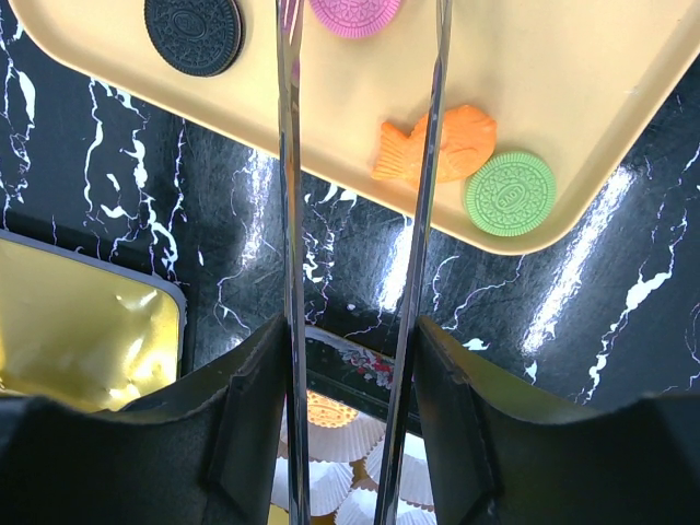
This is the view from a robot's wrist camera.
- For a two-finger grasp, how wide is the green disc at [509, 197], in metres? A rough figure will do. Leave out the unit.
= 0.04
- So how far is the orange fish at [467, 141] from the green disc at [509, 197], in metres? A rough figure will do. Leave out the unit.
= 0.04
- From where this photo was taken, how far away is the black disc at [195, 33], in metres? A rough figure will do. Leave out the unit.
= 0.20
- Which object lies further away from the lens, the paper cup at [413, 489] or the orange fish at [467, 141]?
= paper cup
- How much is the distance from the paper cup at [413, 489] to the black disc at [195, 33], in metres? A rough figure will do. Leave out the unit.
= 0.31
